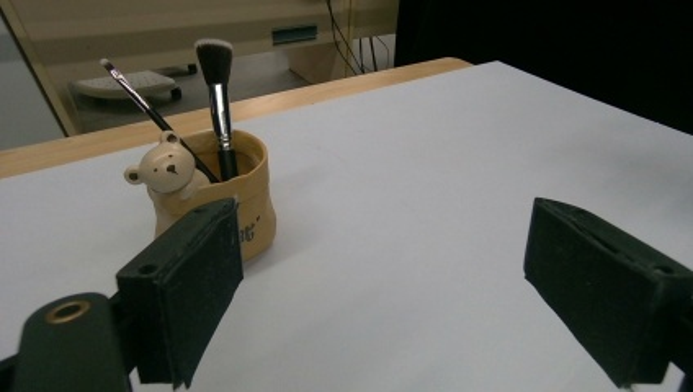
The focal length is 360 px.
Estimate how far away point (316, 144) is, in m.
0.396
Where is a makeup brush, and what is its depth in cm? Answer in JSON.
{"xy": [214, 49], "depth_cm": 23.8}
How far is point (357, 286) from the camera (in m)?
0.252
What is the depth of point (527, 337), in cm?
22.9
